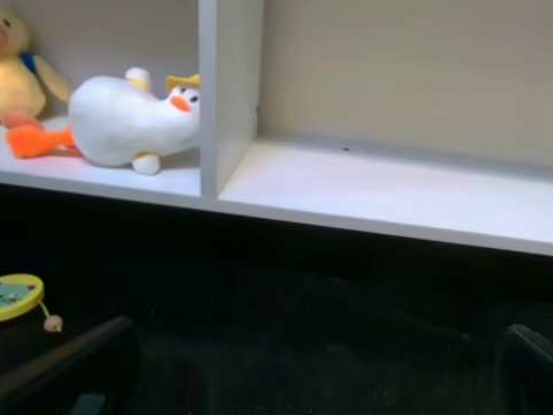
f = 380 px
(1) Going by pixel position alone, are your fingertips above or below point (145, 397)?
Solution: above
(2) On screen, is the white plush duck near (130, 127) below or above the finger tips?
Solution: above
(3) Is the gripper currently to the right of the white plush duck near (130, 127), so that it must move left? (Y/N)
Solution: Y
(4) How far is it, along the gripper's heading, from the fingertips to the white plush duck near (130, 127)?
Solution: 22.9 cm
